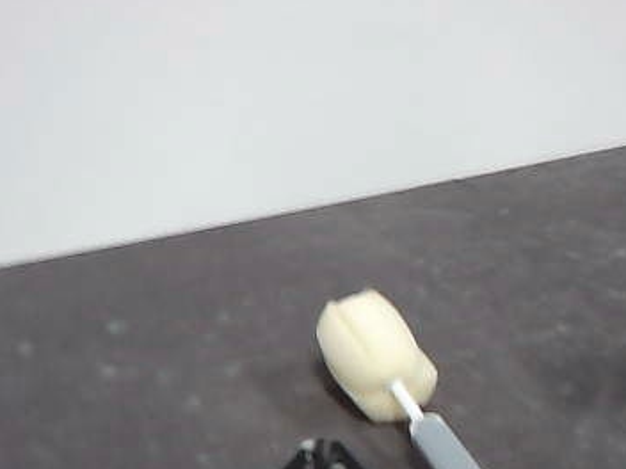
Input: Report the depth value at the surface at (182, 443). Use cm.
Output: 45.0cm
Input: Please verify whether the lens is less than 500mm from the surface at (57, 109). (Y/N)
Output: N
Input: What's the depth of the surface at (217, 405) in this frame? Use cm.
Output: 48.8cm
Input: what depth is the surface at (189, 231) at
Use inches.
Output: 31.9in
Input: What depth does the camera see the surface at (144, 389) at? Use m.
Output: 0.511m
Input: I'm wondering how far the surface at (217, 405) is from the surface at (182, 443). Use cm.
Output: 4.3cm
